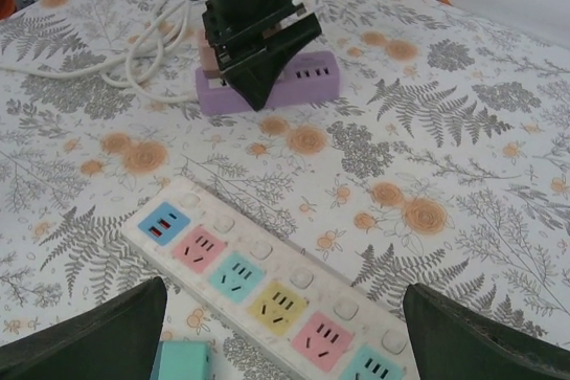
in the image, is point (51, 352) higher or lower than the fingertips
In the image, point (51, 352) appears lower than the fingertips.
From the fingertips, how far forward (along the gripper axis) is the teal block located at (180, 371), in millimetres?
Still 35 mm.
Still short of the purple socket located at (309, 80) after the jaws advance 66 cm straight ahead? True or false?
false
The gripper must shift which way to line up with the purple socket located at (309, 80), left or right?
Should be right.
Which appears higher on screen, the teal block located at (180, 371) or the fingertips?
The fingertips are higher in the photo.
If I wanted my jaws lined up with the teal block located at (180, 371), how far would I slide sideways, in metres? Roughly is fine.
It's 0.08 m left.
